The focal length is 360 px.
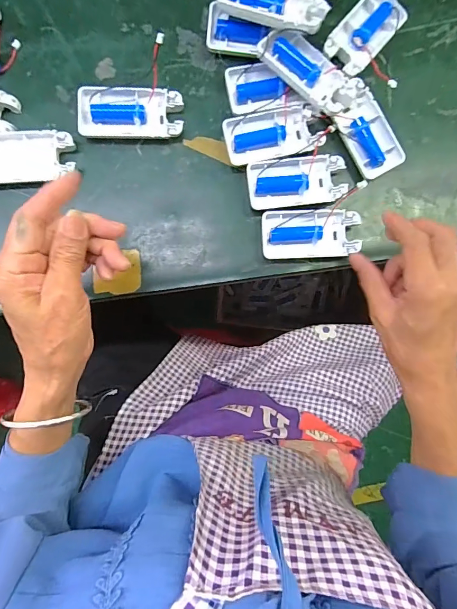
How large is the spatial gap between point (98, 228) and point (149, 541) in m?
0.21

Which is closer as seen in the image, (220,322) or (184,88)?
(184,88)

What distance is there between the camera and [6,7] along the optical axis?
1.101 feet

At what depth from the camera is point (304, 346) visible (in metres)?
0.61

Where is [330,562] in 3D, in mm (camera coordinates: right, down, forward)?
(62, 156, 218)

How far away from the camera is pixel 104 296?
13.35 inches

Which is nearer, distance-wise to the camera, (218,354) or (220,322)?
(218,354)

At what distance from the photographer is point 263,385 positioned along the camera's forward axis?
1.845 feet

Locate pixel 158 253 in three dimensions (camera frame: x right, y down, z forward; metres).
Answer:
(-0.067, -0.049, 0.347)

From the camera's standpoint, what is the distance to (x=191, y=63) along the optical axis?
351 millimetres

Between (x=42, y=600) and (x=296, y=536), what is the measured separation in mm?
155

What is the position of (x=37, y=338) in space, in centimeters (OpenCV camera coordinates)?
(-12.6, 2.2, 23.8)

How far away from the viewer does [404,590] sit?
0.20 meters

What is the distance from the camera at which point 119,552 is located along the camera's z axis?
0.21m

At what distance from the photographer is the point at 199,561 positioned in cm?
20.8

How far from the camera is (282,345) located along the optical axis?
1.979ft

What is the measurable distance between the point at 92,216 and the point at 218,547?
236 millimetres

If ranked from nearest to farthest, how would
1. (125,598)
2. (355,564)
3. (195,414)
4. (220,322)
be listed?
1. (125,598)
2. (355,564)
3. (195,414)
4. (220,322)

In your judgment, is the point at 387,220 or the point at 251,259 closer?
the point at 387,220

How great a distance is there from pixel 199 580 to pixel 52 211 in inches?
9.61

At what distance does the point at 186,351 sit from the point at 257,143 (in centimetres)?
34.4

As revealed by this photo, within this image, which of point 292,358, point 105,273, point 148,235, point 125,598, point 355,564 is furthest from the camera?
point 292,358

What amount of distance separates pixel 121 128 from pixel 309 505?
362 mm
